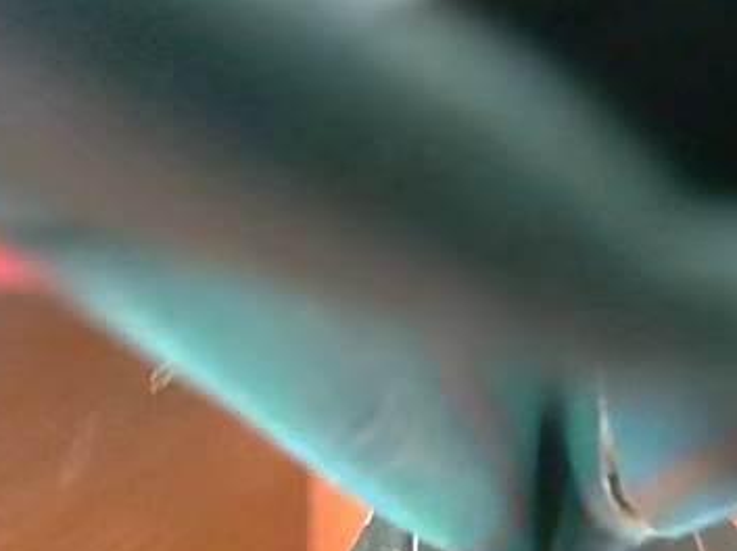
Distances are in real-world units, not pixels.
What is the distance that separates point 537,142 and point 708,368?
0.84 inches

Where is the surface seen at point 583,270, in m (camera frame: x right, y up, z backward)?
(0.015, 0.000, -0.057)

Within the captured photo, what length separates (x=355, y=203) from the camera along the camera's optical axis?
0.060m

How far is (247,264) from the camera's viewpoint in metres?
0.059

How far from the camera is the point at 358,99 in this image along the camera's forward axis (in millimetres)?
67

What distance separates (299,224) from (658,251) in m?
0.026

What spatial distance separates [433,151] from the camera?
0.062m

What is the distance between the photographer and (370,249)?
0.058 m

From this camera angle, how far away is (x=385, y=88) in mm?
68

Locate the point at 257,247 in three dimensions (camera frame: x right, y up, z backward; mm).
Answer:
(-8, 2, -60)

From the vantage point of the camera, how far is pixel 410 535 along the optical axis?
58 mm

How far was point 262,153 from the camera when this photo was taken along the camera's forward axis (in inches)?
2.56

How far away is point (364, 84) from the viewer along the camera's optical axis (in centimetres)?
6.9

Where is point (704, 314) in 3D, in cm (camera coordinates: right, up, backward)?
(2.3, -0.3, -5.5)
